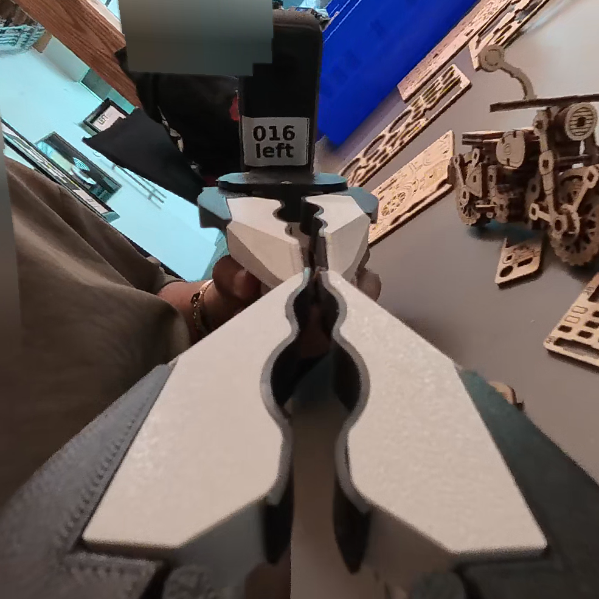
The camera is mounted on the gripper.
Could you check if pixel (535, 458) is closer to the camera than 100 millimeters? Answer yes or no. Yes
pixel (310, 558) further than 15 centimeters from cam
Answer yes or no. Yes
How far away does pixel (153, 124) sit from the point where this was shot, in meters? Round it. Looks like 1.54 meters.
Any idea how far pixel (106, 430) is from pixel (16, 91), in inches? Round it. About 241 inches, straight-line.
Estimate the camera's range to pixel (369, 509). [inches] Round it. Its depth is about 3 inches.
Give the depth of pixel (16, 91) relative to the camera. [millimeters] 5117 millimeters from the camera.
